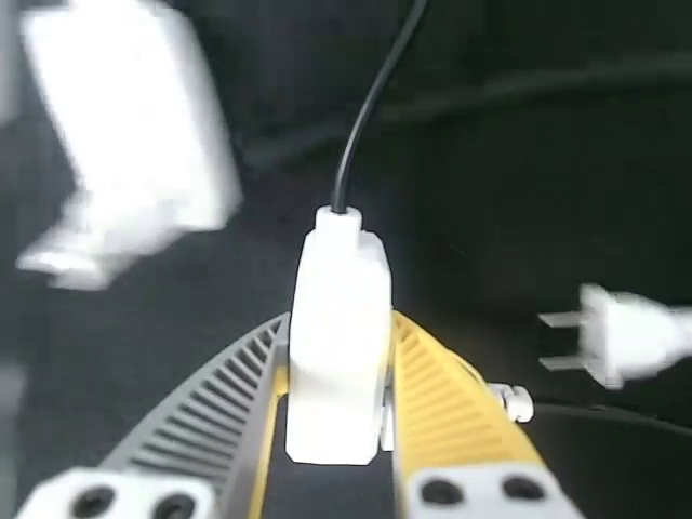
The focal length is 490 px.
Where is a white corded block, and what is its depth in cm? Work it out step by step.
Position in the image: (342, 302)
Opposite edges: (333, 463), (346, 213)
Apparent size = √((346 - 333)² + (463 - 213)²) = 250 px
Actual size ≈ 5.9 cm
Distance = focal length × actual size / apparent size = 490 × 5.9 / 250 = 11.6 cm
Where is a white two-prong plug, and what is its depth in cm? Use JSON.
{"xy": [633, 337], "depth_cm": 12.6}
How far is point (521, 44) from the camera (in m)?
0.120
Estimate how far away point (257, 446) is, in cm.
9.0
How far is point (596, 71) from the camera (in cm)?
12.1
